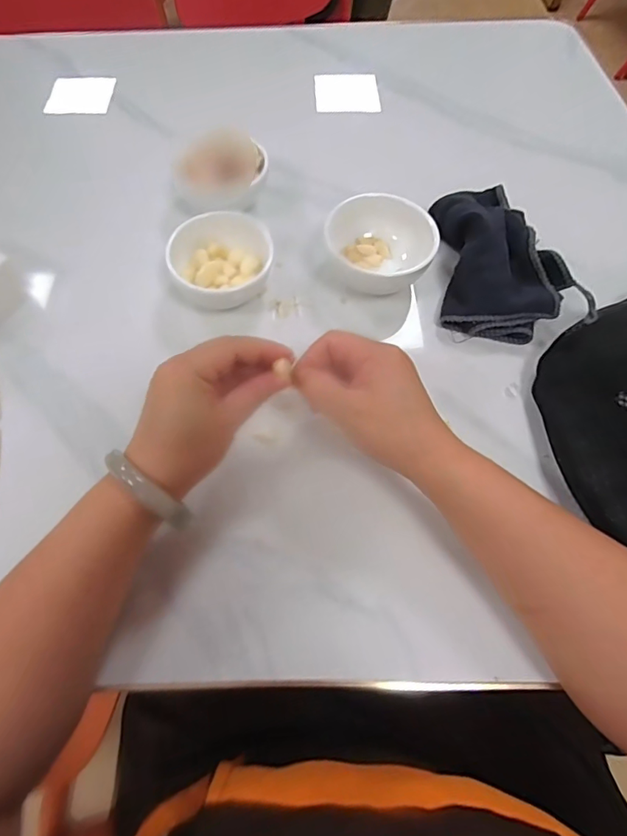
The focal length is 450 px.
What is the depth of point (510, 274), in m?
0.38
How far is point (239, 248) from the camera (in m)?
0.39
